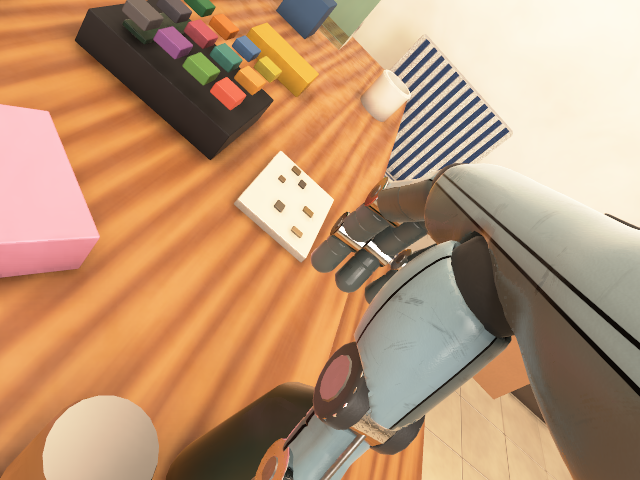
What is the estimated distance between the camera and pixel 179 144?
59.0cm

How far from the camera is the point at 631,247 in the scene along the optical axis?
0.233 feet

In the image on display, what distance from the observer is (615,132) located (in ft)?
5.646

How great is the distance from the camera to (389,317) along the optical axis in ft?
0.362

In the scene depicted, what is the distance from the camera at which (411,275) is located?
4.35 inches

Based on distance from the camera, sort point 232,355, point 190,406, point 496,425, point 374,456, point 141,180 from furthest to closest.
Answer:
point 496,425 → point 374,456 → point 141,180 → point 232,355 → point 190,406

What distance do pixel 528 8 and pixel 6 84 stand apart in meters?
1.667

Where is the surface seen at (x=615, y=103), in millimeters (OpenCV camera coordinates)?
(1087, -502, 1671)

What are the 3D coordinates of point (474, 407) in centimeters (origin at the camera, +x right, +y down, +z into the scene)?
(74.1, 80.3, 217.8)

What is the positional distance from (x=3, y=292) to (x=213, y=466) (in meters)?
0.209

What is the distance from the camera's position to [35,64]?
504 mm

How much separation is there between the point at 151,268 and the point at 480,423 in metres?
2.091

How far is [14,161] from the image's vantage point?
360 mm

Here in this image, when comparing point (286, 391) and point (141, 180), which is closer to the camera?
point (286, 391)

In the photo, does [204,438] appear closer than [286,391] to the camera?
No

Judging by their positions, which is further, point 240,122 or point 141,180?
point 240,122

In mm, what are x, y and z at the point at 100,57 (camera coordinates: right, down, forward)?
(-277, -230, 573)

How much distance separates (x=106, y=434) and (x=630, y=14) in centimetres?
192.9

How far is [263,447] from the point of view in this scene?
0.267 m

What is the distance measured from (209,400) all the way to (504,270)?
0.371 metres

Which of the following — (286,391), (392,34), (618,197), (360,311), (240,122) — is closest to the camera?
(286,391)

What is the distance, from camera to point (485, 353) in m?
0.104
